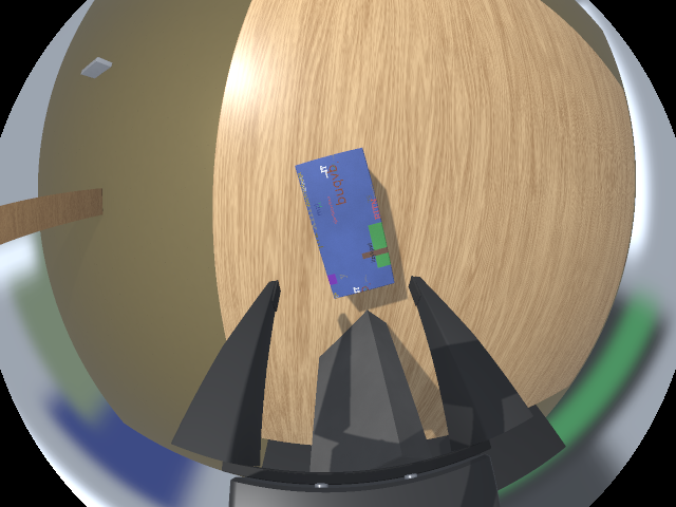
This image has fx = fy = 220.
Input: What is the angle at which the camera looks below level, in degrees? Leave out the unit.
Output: 74
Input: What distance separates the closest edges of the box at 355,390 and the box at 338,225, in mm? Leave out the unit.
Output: 47
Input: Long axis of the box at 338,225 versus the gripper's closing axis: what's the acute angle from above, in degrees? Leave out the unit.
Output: 76
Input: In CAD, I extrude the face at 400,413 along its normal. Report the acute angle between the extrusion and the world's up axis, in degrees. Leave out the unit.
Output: 90
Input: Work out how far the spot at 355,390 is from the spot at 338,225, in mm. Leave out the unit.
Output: 145
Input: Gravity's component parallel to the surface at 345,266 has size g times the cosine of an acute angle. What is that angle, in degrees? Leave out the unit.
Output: 90
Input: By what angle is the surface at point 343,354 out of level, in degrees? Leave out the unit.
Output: 90
